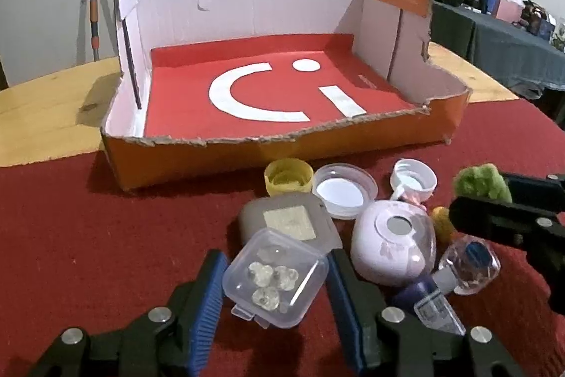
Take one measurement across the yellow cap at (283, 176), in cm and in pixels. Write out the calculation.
Physical size ≈ 3.1 cm
Edges: (264, 178), (313, 173)
Apparent size = √((313 - 264)² + (178 - 173)²) = 49 px
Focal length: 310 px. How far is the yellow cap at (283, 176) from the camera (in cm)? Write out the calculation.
Depth = focal length × physical size / apparent size = 310 × 3.1 / 49 = 19.6 cm
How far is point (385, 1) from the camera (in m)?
0.290
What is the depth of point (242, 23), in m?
0.323
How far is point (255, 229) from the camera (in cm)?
14.9
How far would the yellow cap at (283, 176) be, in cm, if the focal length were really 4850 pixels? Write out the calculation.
Depth = focal length × physical size / apparent size = 4850 × 3.1 / 49 = 306.8 cm
